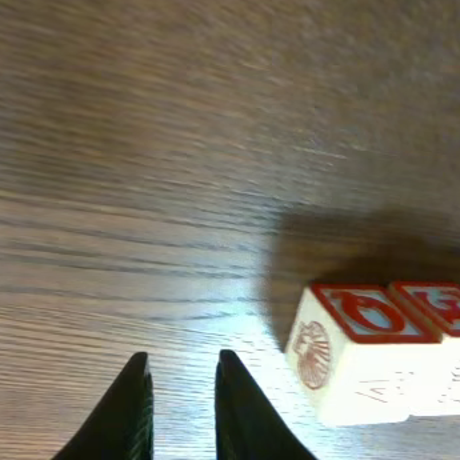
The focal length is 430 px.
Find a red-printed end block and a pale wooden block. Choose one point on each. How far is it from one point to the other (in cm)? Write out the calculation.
Red-printed end block: pixel (375, 320), depth ≈ 12.6 cm
Pale wooden block: pixel (363, 351), depth ≈ 11.6 cm
Difference across the image ≈ 1.0 cm
Depth difference = 12.6 − 11.6 = 1.0 cm
Straight-line distance = √(difference across the image² + depth difference²) = √(1.0² + 1.0²) = 1.4 cm
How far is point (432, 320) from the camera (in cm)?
12.7
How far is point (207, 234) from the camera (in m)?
0.127
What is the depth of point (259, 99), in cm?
11.3
